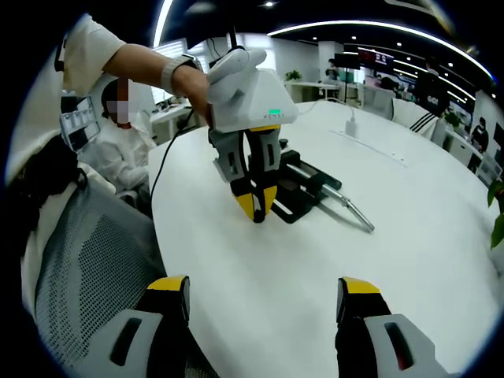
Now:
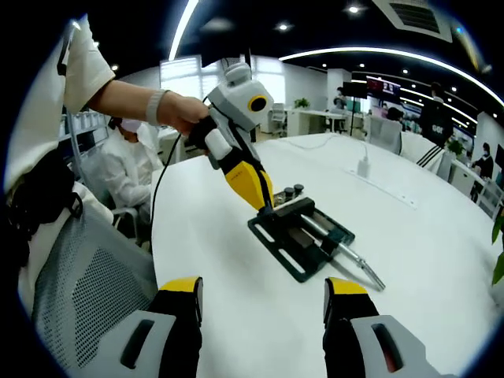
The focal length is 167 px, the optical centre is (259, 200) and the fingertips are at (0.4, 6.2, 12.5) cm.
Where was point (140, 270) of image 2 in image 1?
[142, 233]
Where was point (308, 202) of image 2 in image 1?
[293, 154]
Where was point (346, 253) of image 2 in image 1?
[330, 194]
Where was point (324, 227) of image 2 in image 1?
[310, 173]
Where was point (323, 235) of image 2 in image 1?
[307, 179]
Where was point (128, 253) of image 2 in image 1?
[130, 219]
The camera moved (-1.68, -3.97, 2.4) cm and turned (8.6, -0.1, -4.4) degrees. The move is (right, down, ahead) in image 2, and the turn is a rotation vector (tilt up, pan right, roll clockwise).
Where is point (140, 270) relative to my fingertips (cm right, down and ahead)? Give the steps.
Same point in image 1: (142, 233)
Lens distortion: too large to triangulate
Depth: about 20.9 cm
Right of the camera: about -20.0 cm
Down from the camera: about 11.7 cm
Offset = (right, down, depth) - fingertips = (-20.0, 11.7, 20.9) - (0.4, 6.2, 12.5) = (-20.4, 5.5, 8.4) cm
Would closing now pinch that exact spot? no
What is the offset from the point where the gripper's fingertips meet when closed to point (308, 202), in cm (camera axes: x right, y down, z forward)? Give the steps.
Same point in image 1: (293, 154)
Lens distortion: too large to triangulate
Depth: about 28.1 cm
Right of the camera: about 8.4 cm
Down from the camera: about 0.4 cm
Offset = (right, down, depth) - fingertips = (8.4, 0.4, 28.1) - (0.4, 6.2, 12.5) = (8.0, -5.8, 15.6) cm
Would closing now pinch that exact spot? no
